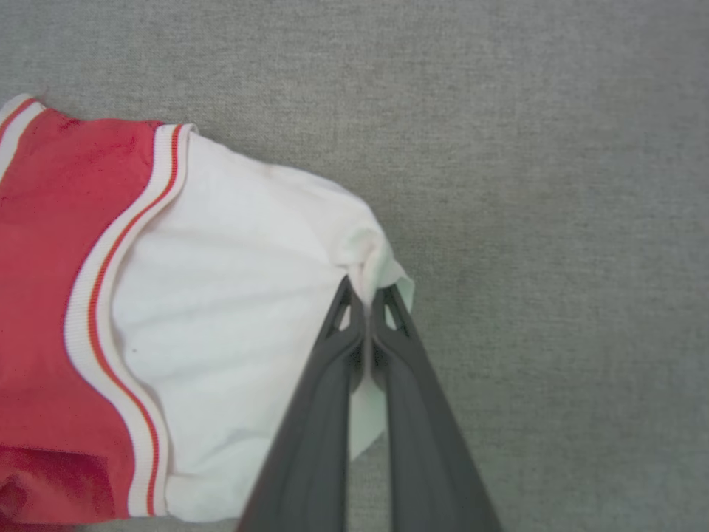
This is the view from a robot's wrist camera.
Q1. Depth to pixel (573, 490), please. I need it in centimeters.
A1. It's roughly 13.8 cm from the lens.

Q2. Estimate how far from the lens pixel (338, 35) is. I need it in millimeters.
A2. It's about 152 mm away.

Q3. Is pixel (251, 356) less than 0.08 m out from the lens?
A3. No.

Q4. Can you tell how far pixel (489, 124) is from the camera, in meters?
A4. That's 0.144 m.

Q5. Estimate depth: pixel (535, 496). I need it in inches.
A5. The depth is 5.5 in.

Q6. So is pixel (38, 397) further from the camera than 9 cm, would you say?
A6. Yes.

